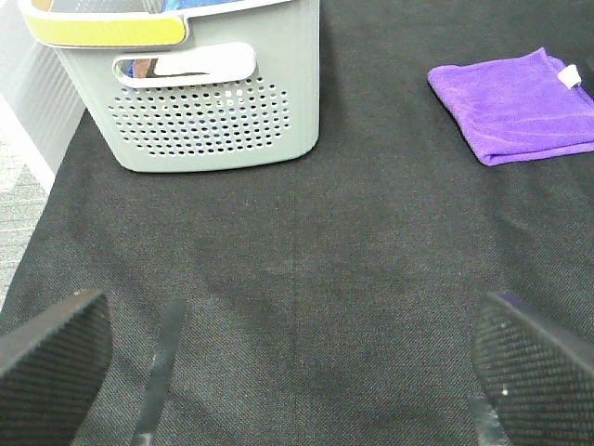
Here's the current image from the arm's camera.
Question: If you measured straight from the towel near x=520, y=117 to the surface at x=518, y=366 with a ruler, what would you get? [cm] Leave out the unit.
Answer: 47.6

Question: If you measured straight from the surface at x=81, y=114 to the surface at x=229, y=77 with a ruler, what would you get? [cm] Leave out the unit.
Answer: 38.2

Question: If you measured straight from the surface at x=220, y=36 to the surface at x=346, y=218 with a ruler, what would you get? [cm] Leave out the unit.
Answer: 20.1

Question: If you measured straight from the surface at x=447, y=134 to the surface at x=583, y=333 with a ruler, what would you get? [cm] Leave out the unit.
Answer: 24.2

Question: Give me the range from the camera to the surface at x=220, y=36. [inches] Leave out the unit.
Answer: 14.8

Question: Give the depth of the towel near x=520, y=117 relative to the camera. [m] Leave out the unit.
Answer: 0.507

